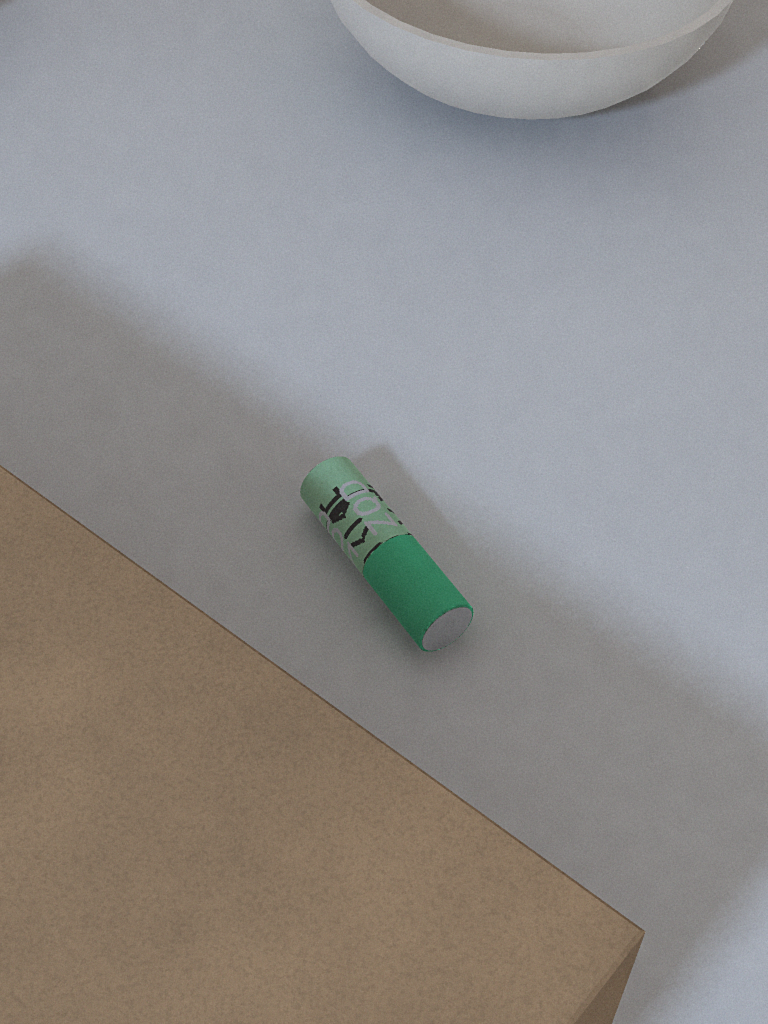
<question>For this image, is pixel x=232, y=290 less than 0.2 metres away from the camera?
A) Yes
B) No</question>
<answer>B</answer>
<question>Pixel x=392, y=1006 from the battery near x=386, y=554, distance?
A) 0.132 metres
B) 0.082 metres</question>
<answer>A</answer>
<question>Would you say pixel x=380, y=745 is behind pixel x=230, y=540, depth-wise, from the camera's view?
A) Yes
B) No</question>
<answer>B</answer>
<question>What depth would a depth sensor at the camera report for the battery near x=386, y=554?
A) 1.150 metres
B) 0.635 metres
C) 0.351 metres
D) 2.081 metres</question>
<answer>C</answer>
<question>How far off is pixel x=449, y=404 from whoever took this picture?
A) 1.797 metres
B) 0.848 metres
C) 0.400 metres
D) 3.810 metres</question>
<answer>C</answer>
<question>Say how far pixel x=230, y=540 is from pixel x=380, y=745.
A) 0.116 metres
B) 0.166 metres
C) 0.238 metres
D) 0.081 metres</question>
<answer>A</answer>
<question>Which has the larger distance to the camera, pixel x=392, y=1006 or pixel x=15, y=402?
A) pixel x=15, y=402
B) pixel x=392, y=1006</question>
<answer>A</answer>
